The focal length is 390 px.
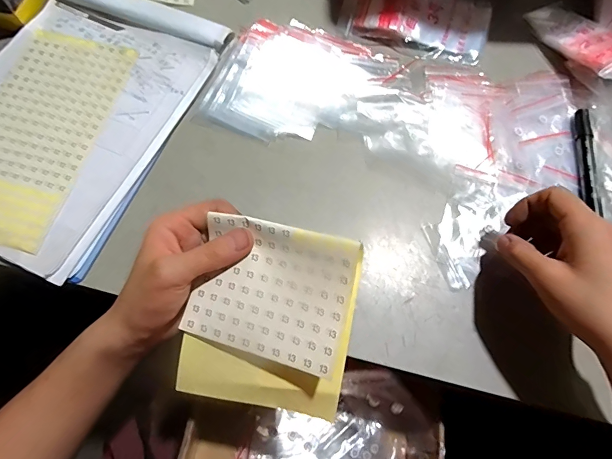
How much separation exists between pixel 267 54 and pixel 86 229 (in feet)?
0.852

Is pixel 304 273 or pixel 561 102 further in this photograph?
pixel 561 102

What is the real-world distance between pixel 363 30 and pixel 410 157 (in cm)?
16.6

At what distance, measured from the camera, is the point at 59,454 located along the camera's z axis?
0.326 m

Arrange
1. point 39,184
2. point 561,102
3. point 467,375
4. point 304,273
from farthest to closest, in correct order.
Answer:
1. point 561,102
2. point 39,184
3. point 467,375
4. point 304,273

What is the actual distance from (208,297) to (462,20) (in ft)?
1.375

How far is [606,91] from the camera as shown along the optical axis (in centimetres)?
41.4

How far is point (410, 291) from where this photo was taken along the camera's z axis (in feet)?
1.183

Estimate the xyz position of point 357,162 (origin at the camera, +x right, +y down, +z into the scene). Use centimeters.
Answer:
(5.3, -6.9, 40.8)

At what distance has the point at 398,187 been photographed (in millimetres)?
400

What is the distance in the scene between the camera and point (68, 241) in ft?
1.165

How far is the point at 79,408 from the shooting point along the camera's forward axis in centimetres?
32.2

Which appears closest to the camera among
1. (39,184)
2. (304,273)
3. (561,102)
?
(304,273)

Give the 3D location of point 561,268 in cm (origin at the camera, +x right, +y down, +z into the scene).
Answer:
(18.1, 2.8, 27.7)

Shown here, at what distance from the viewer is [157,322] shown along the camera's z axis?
29.4 centimetres

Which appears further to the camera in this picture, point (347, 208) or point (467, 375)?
point (347, 208)

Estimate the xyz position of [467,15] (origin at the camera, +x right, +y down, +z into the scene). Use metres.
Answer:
(0.187, -0.249, 0.456)

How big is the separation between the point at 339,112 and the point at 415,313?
0.726ft

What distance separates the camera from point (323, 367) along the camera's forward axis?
0.870ft

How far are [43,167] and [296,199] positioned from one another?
250 mm

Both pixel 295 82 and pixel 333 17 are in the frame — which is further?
pixel 333 17

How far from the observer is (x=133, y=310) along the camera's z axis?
0.937 feet

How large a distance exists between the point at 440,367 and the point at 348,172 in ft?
0.666
